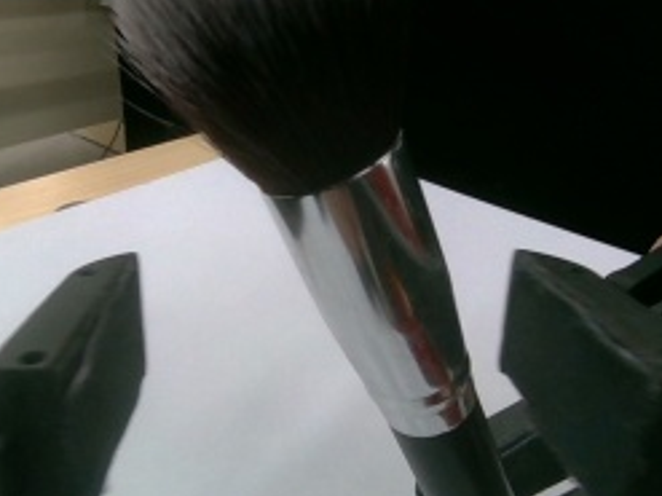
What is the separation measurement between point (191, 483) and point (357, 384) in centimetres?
10.1

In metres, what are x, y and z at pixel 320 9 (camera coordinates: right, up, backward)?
(-0.001, 0.027, -0.065)

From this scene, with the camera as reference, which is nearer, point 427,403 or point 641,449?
point 641,449

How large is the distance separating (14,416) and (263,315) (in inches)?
10.90

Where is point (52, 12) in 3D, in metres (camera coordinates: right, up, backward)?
(-0.725, 0.616, -1.447)

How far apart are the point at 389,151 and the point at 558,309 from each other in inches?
1.40

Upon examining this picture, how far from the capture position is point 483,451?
0.109m

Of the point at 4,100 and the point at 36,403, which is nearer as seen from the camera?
the point at 36,403

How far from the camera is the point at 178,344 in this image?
303 mm

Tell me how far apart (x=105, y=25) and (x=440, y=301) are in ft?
5.772

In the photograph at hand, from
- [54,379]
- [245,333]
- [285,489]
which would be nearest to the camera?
[54,379]

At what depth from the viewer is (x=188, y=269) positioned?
365mm

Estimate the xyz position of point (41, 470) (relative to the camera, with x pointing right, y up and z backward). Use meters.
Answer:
(-0.033, -0.026, -0.063)

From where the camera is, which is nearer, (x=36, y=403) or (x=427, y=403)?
(x=36, y=403)

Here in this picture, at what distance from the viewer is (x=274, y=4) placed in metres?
0.064

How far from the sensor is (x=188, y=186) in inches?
18.48

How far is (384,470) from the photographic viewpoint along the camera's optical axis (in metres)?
0.256

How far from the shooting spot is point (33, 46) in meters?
1.435

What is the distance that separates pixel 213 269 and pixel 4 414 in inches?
12.24

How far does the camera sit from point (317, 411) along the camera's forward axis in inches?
10.98

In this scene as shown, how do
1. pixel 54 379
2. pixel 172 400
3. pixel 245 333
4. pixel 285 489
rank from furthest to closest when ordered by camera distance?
pixel 245 333
pixel 172 400
pixel 285 489
pixel 54 379

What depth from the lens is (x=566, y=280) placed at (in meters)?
0.094

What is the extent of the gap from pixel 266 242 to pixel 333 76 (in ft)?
1.130
